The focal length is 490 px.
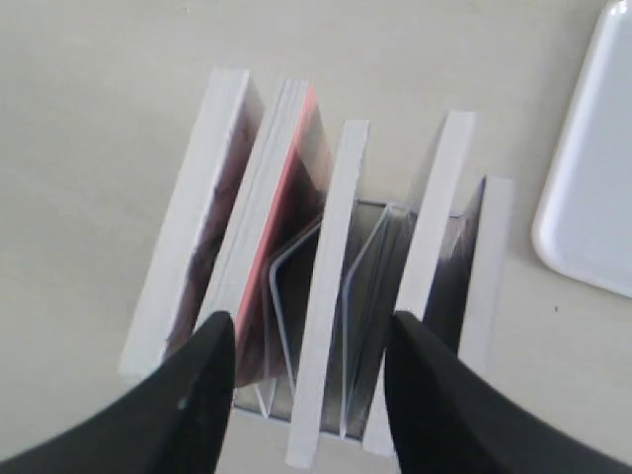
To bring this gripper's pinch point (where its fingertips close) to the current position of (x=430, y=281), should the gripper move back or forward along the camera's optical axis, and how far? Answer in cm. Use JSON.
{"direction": "forward", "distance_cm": 7.4}

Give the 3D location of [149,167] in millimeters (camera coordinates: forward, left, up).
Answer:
(462, 155, 47)

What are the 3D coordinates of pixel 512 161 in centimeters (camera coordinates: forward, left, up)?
(41.1, -16.6, 4.7)

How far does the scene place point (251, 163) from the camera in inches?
8.42

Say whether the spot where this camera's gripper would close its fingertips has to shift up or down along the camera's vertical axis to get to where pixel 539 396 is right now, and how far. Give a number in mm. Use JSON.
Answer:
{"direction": "down", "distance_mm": 99}

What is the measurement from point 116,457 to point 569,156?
1.367 feet

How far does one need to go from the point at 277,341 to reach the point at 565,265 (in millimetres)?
235

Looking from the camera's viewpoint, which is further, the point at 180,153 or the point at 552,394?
the point at 180,153

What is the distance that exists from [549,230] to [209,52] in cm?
35.3

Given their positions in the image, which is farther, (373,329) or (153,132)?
(153,132)

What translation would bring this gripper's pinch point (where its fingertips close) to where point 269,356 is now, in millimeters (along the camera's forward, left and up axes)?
(159, 25, -48)

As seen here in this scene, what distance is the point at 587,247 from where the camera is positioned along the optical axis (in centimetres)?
37.9

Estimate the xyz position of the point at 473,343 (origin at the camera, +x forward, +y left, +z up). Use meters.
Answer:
(0.184, -0.060, -0.047)

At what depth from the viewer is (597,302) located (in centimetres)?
37.1

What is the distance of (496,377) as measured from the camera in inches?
14.48

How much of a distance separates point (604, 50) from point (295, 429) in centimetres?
41.0

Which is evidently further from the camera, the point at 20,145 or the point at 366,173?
the point at 20,145

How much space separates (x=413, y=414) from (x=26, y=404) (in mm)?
435

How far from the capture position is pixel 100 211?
0.457m

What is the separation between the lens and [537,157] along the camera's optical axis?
16.08 inches

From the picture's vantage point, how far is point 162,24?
507 millimetres

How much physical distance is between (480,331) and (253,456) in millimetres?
265

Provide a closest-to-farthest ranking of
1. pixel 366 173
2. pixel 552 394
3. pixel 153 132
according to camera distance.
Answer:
1. pixel 552 394
2. pixel 366 173
3. pixel 153 132

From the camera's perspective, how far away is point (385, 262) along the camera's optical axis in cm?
39.1

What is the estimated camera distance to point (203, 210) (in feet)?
0.710

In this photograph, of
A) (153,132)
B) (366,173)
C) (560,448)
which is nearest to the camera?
(560,448)

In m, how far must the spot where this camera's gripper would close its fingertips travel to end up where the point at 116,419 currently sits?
0.056
